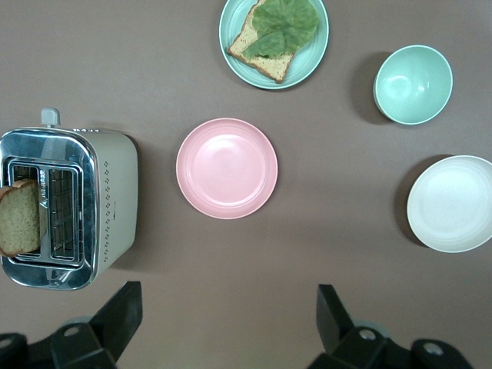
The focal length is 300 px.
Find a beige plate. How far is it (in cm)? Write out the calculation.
Location: (451, 203)
Endpoints: (449, 157), (449, 252)
Span in pixels = 252 - 157 = 95 px
Actual span: about 19.2 cm
Distance = focal length * actual span / span in pixels = 300 * 19.2 / 95 = 60.6 cm
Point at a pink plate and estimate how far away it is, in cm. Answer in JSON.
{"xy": [227, 168], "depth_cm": 60.3}
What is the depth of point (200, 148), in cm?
59.6
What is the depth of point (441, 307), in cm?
64.0
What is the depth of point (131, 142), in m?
0.58
